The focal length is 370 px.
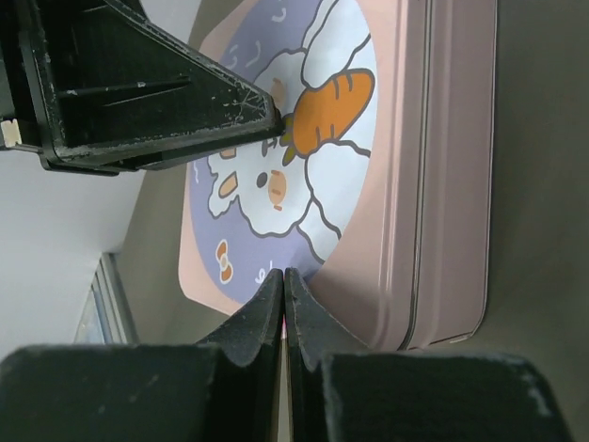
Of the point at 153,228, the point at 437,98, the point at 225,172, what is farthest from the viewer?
the point at 153,228

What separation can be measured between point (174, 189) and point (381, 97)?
32.6 cm

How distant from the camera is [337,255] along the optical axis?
0.14m

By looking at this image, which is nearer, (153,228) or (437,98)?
(437,98)

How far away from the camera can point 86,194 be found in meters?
0.55

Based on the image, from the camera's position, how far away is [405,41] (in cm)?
12.4

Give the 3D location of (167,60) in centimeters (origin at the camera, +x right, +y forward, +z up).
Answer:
(-5.0, 14.4, 6.3)

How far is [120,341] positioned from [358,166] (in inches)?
19.35

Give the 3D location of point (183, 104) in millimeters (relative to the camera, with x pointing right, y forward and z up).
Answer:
(-43, 145, 46)

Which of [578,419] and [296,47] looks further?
[296,47]

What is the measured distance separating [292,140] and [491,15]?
0.322ft

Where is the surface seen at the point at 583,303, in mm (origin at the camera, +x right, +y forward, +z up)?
(105, 132, -30)

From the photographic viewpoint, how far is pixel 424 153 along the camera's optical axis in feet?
0.41

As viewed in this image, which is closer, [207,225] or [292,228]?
[292,228]

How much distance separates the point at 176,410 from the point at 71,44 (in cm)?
16.1

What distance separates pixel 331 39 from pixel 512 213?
10.3 centimetres

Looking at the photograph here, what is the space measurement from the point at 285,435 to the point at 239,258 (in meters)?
0.10

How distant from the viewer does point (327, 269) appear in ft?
0.47

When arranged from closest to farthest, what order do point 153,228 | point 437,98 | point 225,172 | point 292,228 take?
point 437,98
point 292,228
point 225,172
point 153,228

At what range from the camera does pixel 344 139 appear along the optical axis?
0.14 m

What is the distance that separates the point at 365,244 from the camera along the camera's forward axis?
0.13 m

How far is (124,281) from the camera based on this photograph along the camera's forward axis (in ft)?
1.71

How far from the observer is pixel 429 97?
12.7cm
